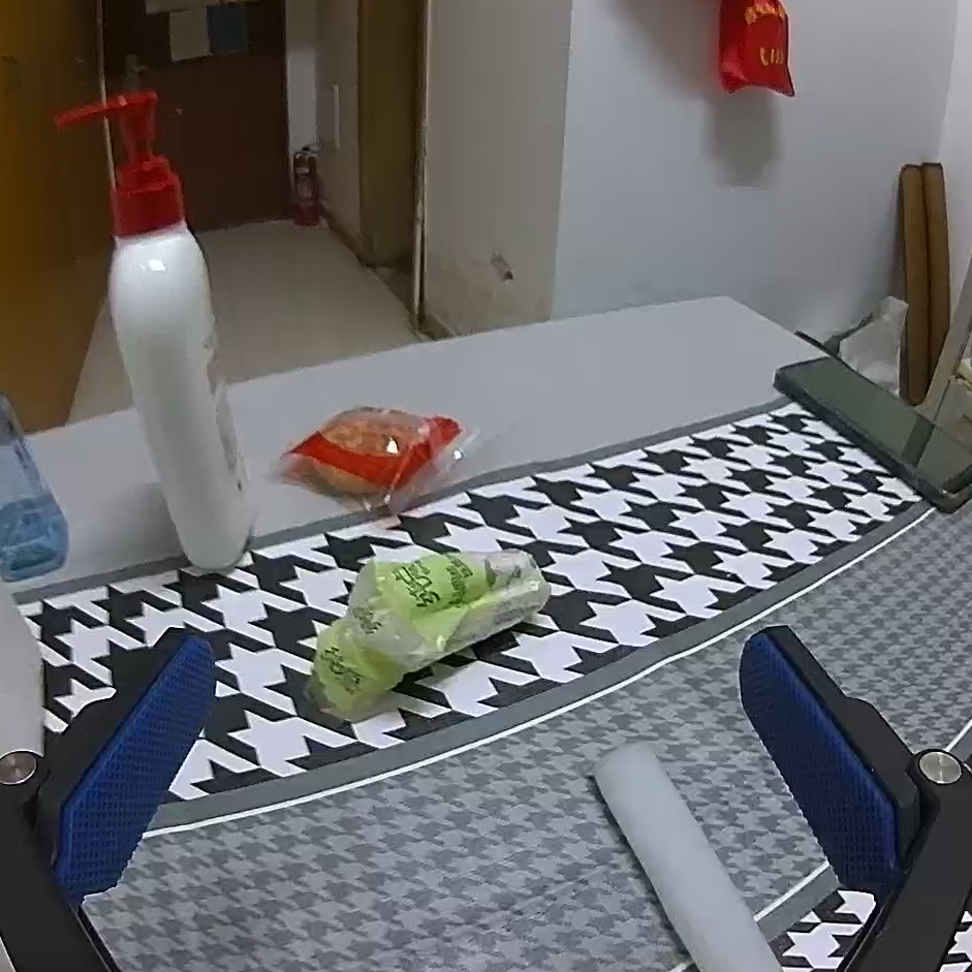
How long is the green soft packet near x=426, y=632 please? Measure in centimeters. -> ~8.7 cm
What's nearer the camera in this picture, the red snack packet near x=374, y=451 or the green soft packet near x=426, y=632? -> the green soft packet
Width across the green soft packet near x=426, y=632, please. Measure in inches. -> ~1.6 in
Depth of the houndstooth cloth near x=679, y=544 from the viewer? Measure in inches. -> ~11.5 in
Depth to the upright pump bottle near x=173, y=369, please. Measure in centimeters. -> ~21.4 cm
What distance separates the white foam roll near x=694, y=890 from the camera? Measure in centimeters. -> ~15.0 cm
